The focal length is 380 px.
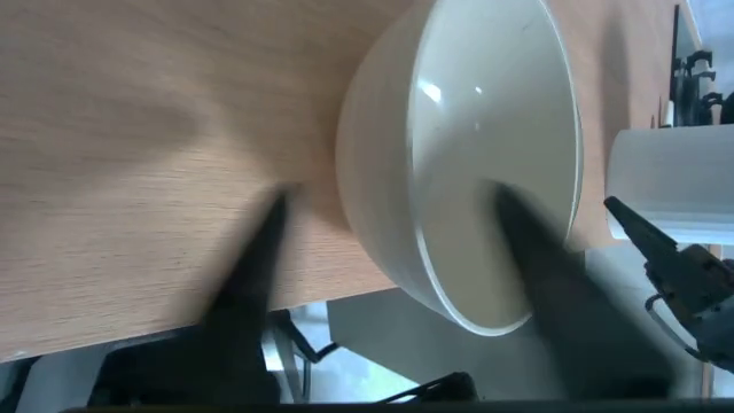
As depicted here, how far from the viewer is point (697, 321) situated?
33.0 centimetres

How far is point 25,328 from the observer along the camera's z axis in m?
0.101

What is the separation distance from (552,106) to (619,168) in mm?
384

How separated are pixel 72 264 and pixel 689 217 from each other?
0.585 m

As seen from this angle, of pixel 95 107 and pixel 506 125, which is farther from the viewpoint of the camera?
pixel 506 125

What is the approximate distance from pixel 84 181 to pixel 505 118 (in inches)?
7.26

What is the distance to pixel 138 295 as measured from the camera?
0.121m

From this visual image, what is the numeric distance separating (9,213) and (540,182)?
20.8 cm

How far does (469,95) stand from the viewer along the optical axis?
0.642 feet

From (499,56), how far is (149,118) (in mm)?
153

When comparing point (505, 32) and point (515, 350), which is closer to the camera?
point (505, 32)

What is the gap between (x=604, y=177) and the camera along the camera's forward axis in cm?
49.0

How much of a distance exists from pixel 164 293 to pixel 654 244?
0.408m

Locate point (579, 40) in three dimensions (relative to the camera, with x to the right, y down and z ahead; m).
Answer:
(0.212, -0.170, 0.368)

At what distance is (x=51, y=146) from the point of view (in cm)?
9.9

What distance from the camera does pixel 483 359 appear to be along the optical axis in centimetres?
65.9

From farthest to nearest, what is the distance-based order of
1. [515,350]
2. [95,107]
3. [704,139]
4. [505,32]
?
1. [515,350]
2. [704,139]
3. [505,32]
4. [95,107]

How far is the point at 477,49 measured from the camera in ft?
0.572

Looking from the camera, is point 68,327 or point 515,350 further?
point 515,350

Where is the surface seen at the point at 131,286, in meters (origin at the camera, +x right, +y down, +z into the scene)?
(-0.076, 0.024, 0.119)

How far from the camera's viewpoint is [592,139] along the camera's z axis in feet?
1.413

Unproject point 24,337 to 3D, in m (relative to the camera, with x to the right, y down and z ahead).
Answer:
(-0.094, 0.035, 0.101)

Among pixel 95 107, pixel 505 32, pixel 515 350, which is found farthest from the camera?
pixel 515 350
